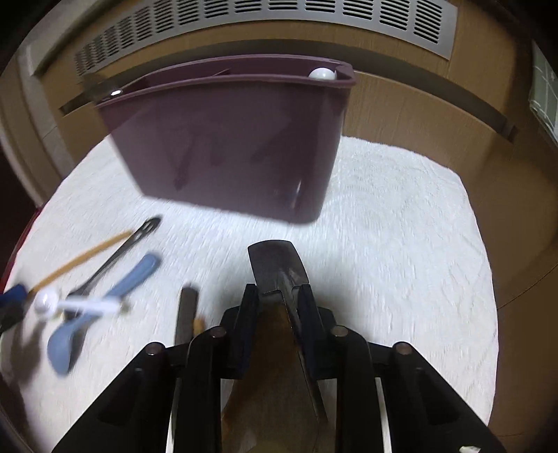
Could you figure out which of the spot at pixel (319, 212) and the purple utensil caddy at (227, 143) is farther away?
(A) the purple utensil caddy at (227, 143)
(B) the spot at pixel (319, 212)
B
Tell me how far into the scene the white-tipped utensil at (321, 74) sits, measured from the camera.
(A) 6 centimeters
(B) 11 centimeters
B
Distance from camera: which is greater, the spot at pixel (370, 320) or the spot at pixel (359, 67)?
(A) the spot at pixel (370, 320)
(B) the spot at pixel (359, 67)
B
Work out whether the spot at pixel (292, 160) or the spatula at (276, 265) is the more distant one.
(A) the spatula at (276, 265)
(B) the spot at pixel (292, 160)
A
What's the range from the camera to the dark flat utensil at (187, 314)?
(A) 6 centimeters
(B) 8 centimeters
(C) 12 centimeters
C
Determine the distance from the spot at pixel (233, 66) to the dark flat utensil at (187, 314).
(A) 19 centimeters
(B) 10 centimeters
A
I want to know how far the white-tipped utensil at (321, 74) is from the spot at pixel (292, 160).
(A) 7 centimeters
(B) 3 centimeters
A
